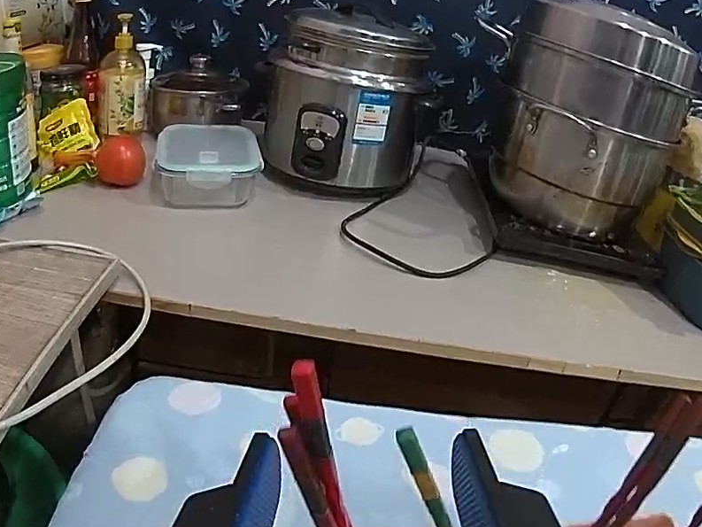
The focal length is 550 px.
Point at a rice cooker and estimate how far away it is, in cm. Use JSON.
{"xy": [350, 118], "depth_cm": 73.0}
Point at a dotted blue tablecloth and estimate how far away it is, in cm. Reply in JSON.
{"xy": [150, 481], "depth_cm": 39.8}
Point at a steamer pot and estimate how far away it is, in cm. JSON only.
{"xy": [593, 127], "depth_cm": 63.2}
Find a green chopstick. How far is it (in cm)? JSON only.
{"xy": [433, 506], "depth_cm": 21.9}
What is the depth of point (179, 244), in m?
0.63
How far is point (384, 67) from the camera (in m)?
0.72
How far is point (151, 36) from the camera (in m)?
0.96
